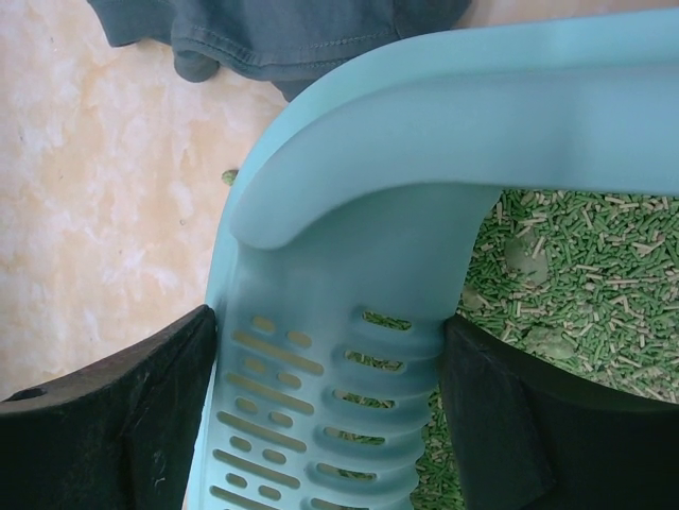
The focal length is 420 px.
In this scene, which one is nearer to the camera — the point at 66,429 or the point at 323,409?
the point at 66,429

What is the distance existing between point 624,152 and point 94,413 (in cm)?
10.5

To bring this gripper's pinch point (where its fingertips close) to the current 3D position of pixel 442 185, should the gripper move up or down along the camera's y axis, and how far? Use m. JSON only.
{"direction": "up", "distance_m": 0.039}

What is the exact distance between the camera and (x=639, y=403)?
0.216 ft

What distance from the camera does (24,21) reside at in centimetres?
30.5

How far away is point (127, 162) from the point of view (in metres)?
0.28

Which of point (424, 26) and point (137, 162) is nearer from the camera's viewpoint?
point (424, 26)

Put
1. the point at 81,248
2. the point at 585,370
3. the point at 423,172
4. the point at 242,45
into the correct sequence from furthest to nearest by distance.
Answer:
1. the point at 81,248
2. the point at 242,45
3. the point at 585,370
4. the point at 423,172

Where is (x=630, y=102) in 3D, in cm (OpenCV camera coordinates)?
(5.2, -2.8, 7.3)

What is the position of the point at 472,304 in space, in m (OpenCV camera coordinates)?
(0.059, 0.020, 0.185)

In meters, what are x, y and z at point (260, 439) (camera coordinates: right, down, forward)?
(-0.025, 0.058, 0.133)

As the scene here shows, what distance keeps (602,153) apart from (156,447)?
114mm

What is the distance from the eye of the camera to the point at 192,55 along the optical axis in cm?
21.4

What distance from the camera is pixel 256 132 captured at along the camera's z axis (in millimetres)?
240

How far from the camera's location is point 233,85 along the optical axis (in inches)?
9.52

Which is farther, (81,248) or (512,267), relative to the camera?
(81,248)

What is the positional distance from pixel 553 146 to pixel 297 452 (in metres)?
0.11

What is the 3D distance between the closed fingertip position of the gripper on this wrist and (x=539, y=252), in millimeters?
93

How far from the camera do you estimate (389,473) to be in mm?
133

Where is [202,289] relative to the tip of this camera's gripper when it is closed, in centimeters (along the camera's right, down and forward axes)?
(-8.6, 0.0, 12.2)

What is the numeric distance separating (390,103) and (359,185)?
0.063ft

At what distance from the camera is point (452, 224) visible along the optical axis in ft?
0.37

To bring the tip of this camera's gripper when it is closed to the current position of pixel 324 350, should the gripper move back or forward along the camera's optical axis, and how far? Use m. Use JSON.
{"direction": "back", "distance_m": 0.025}

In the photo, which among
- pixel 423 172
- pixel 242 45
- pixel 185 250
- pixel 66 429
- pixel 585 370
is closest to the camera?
pixel 66 429

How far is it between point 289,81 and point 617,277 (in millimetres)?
174

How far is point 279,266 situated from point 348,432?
5.7 centimetres

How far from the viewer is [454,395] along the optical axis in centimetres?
12.7
